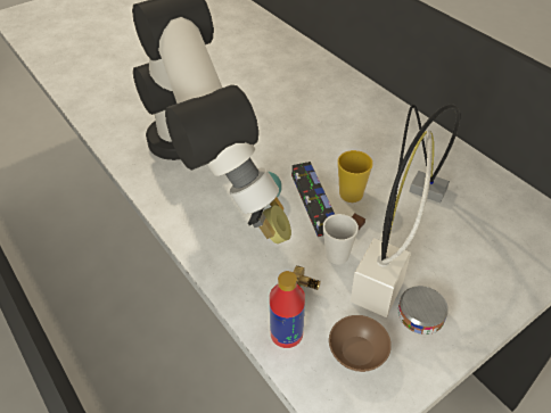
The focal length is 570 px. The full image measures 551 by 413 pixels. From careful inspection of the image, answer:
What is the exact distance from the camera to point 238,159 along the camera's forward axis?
92.2 centimetres

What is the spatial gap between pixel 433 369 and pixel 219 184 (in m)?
0.59

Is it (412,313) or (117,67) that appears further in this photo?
(117,67)

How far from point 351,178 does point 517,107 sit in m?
0.39

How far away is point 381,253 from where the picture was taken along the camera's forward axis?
0.99m

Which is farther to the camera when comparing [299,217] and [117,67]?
[117,67]

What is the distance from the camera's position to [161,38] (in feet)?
3.32

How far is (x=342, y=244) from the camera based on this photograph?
1.07 metres

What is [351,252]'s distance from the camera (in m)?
1.15

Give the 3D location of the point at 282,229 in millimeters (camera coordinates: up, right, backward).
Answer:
(-40, 13, -1020)

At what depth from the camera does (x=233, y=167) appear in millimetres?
924

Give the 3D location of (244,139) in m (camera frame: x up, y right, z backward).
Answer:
(0.109, -0.051, -0.919)

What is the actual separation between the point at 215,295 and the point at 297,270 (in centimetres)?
16.2

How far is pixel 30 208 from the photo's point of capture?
2.30 meters

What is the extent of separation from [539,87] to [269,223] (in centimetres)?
62.7

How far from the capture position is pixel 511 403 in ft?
5.61

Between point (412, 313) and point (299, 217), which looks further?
point (299, 217)
